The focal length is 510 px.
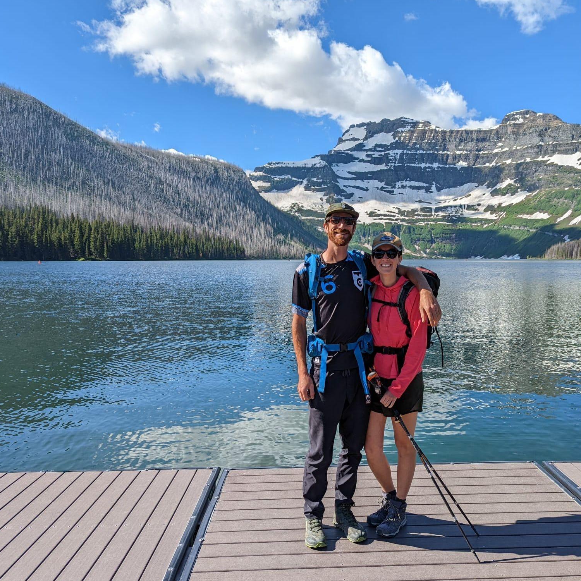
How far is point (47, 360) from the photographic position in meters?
23.7

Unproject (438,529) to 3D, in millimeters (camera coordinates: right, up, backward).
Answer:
(1736, -2810, -5823)

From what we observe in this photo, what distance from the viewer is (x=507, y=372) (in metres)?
20.5

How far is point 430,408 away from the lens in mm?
15916

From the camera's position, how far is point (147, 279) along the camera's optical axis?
8002 centimetres

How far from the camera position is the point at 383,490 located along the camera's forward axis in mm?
6528

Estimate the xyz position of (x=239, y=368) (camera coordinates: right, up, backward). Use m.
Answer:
(-2.15, -3.35, -22.10)

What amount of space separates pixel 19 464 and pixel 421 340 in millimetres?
11045

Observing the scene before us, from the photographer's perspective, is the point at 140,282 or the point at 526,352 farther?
the point at 140,282

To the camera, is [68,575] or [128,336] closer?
[68,575]

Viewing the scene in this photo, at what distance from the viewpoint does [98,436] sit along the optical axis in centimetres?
1423

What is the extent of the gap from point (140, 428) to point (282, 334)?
52.9 ft

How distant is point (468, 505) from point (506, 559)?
1260mm

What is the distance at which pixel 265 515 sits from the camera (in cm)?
634

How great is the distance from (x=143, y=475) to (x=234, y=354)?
669 inches

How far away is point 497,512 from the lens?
621cm

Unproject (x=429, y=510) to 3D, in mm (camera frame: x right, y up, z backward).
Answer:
(1756, -2784, -6276)

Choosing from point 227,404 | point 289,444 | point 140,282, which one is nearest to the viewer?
point 289,444

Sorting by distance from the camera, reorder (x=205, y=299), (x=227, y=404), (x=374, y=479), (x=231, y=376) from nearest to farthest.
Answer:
(x=374, y=479) < (x=227, y=404) < (x=231, y=376) < (x=205, y=299)

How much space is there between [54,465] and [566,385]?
1679 centimetres

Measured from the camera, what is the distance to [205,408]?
16621 mm

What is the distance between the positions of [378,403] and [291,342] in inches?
886
